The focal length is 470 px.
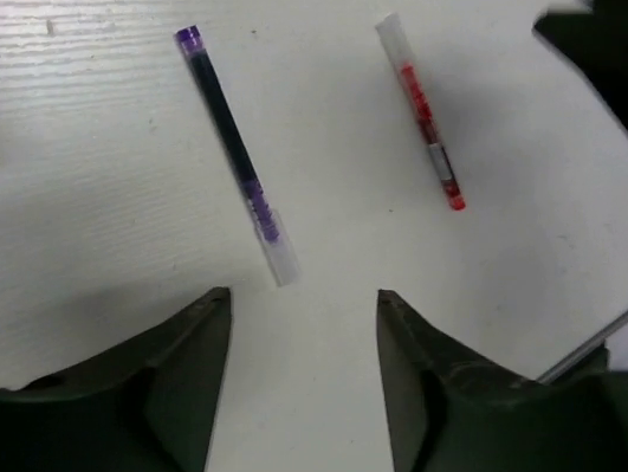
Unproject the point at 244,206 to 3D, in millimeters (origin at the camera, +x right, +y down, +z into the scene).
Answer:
(-37, -16, 248)

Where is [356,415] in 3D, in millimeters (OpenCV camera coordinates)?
(31, 129, 328)

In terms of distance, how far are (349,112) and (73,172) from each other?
0.151 m

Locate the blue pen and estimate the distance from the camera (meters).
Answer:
(233, 155), 0.234 meters

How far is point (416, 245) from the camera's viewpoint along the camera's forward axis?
327mm

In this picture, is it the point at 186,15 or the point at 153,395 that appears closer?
the point at 153,395

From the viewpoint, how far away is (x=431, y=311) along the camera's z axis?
13.77 inches

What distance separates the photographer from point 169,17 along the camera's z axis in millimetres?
210

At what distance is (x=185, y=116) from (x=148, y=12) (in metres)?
0.046

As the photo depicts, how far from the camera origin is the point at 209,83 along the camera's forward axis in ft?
0.723

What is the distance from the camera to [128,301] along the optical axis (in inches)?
8.82

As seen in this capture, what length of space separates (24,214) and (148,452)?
0.498 ft

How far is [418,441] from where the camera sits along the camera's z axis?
0.087 m

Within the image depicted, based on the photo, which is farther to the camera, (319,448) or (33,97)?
(319,448)

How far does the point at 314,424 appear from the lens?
306 millimetres

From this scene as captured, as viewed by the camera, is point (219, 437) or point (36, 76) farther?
point (219, 437)

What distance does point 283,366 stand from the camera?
0.283m
